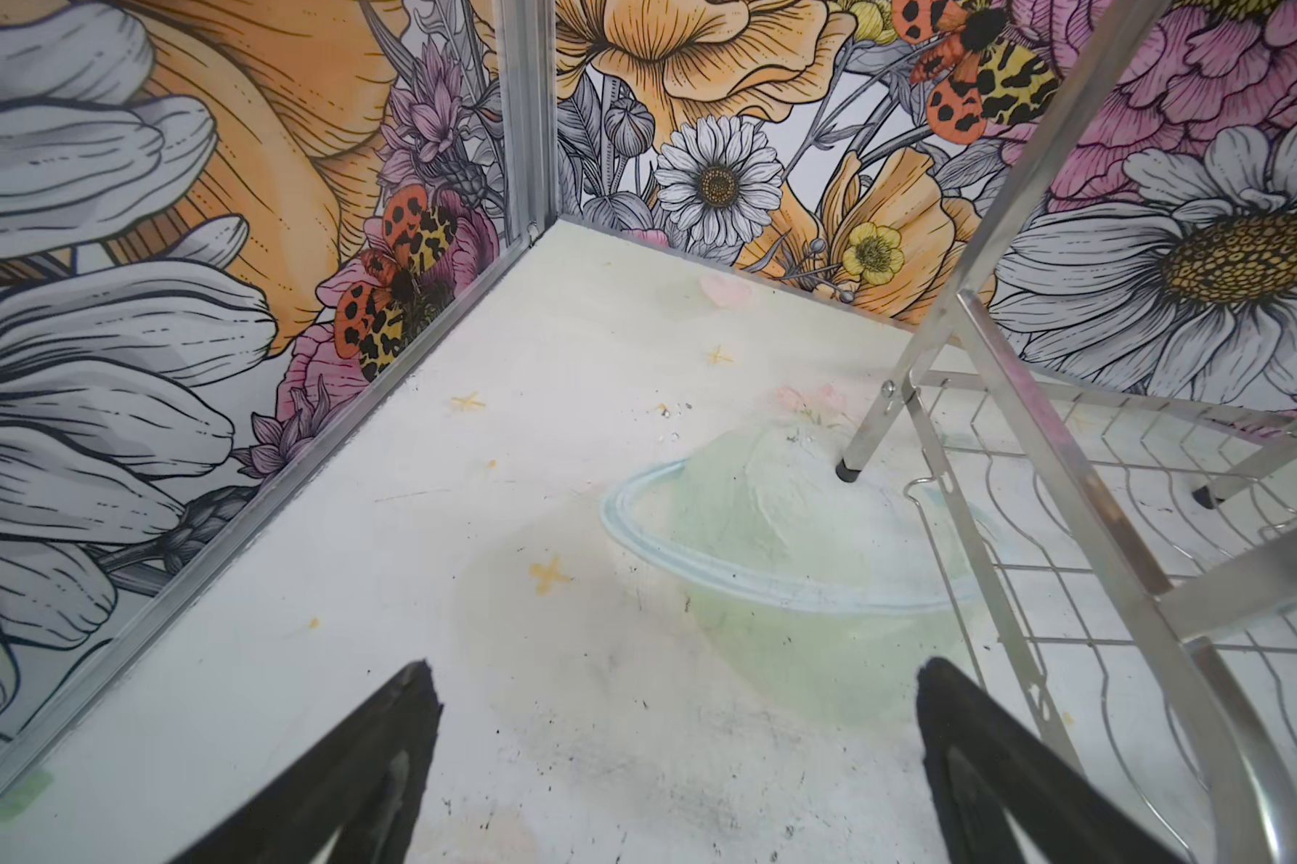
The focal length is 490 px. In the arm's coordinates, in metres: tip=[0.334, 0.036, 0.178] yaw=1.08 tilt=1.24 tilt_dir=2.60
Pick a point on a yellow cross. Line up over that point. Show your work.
Yellow cross: pixel (545, 571)
Where the gripper would land: (617, 821)
Gap right in the image ≈ -0.049 m
Gap up in the image ≈ 0.103 m
Image right, in the arm's axes = (cos(yaw), sin(yaw)) = (cos(1.08), sin(1.08)) = (0.471, 0.882)
Image up, in the arm's axes = (-sin(yaw), cos(yaw)) = (-0.882, 0.471)
Move = gap right × image right + gap up × image up = -0.049 × (0.471, 0.882) + 0.103 × (-0.882, 0.471) = (-0.114, 0.005) m
Goal = tip + move = (0.334, 0.036) + (-0.114, 0.005) = (0.220, 0.041) m
Length of the move = √((-0.114)² + 0.005²) = 0.114 m
Lined up before the move (within 0.02 m)? 0.114 ≥ 0.02, so no
